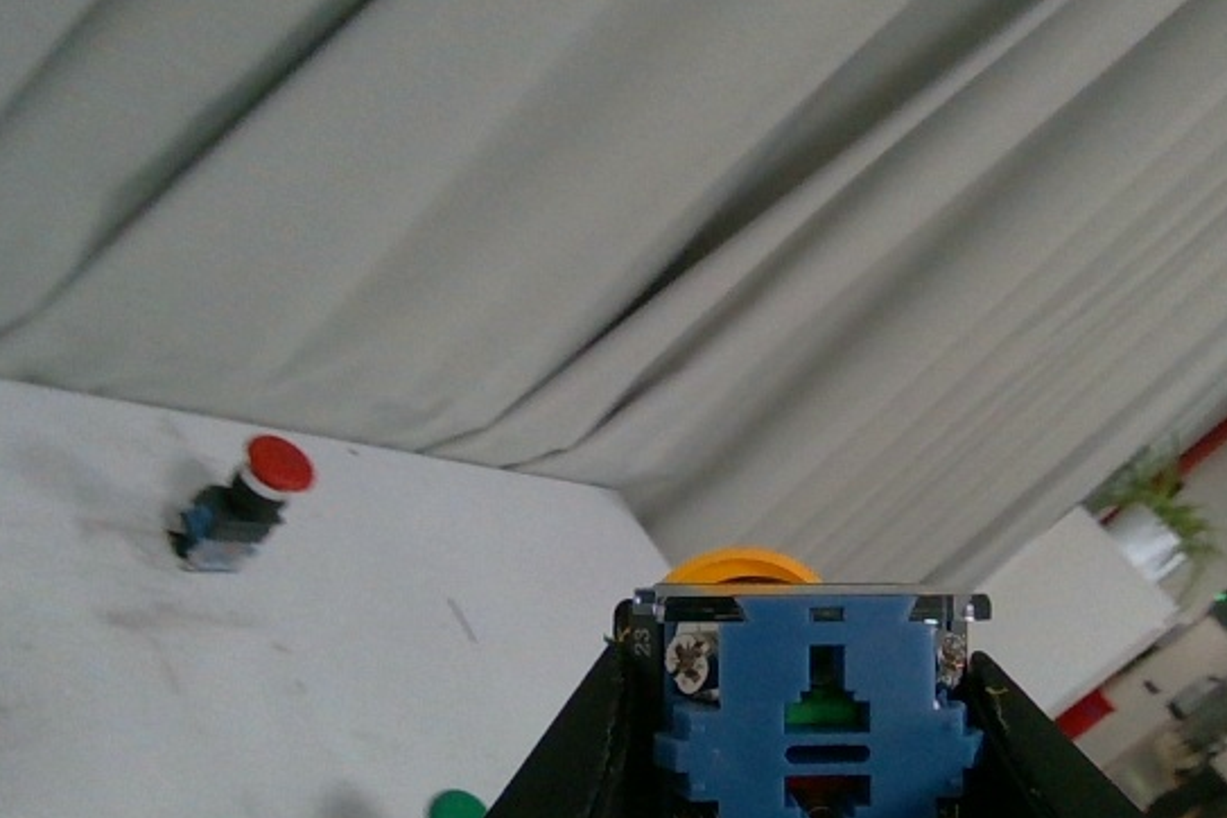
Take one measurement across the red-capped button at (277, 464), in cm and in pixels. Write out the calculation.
Real span ≈ 3.0 cm
Edge pixels: (249, 464), (310, 464)
Span in the image = 310 - 249 = 61 px
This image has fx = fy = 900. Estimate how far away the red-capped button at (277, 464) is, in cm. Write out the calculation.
Distance from the camera = focal length × real span / span in the image = 900 × 3.0 / 61 = 44.3 cm
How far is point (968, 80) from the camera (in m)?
0.671
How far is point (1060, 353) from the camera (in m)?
1.278
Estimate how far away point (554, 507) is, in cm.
84.9
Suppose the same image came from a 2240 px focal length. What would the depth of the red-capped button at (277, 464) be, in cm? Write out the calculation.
Distance from the camera = focal length × real span / span in the image = 2240 × 3.0 / 61 = 110.2 cm
